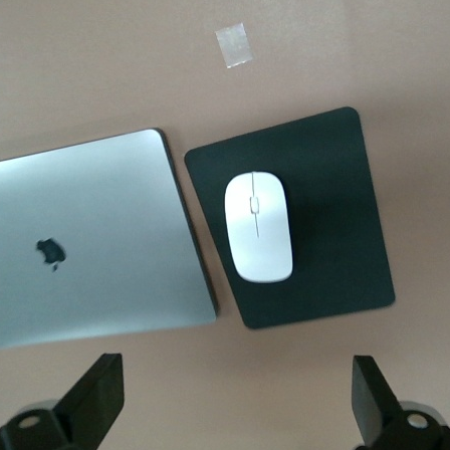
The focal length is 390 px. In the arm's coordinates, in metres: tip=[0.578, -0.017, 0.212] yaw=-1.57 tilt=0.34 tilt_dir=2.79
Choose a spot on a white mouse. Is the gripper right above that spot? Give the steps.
White mouse: pixel (254, 195)
Spot straight below the gripper: (279, 196)
Error right in the picture ≈ -0.022 m
Error up in the picture ≈ 0.000 m
Picture right, in the arm's axes = (cos(yaw), sin(yaw)) = (cos(-1.57), sin(-1.57)) = (0.001, -1.000)
Picture up, in the arm's axes = (-sin(yaw), cos(yaw)) = (1.000, 0.001)
Move = error right · picture right + error up · picture up = -0.022 · (0.001, -1.000) + 0.000 · (1.000, 0.001) = (0.000, 0.022) m
Goal = tip + move = (0.578, -0.017) + (0.000, 0.022) = (0.578, 0.005) m
Distance to move = √(0.000² + 0.022²) = 0.022 m
Lined up (within 0.02 m)? 0.022 ≥ 0.02, so no
